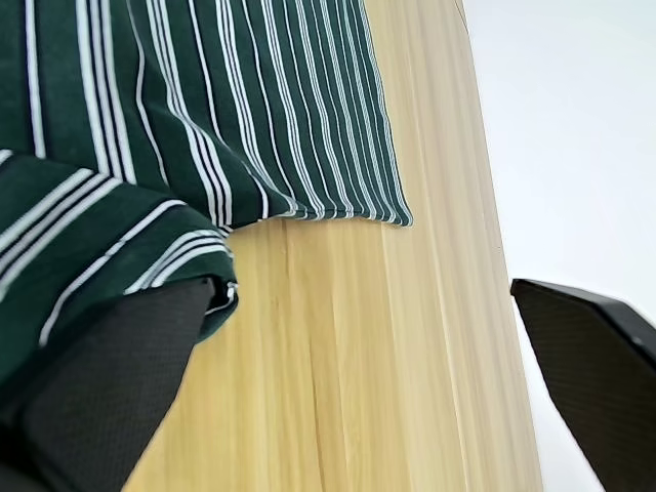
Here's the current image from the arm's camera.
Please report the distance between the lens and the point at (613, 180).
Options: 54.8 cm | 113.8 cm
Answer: 54.8 cm
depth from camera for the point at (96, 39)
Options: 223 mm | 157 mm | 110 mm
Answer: 110 mm
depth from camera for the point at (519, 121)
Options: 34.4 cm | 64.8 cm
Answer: 64.8 cm
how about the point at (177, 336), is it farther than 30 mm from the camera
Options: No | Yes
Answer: Yes
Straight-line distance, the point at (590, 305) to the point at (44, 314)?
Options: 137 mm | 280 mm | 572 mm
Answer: 137 mm
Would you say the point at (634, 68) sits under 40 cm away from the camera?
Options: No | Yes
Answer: No
